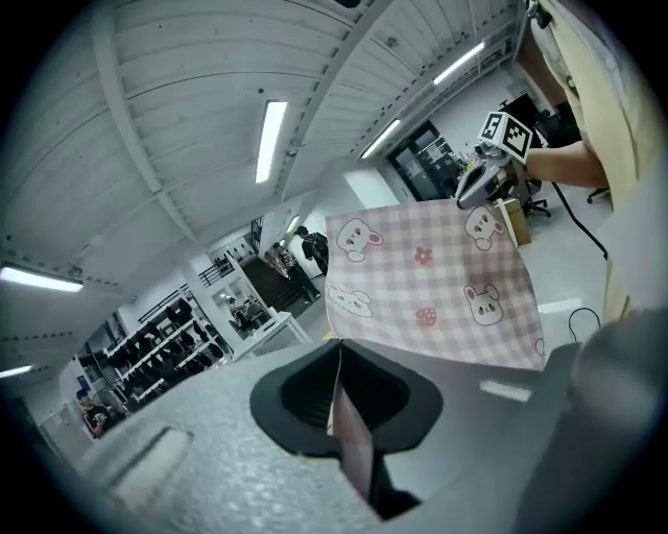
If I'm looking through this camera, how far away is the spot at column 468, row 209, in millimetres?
245 millimetres
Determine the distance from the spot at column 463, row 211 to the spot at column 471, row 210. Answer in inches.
0.6 inches
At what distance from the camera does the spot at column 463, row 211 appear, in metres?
0.250 metres
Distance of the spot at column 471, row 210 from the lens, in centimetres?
24.2 centimetres
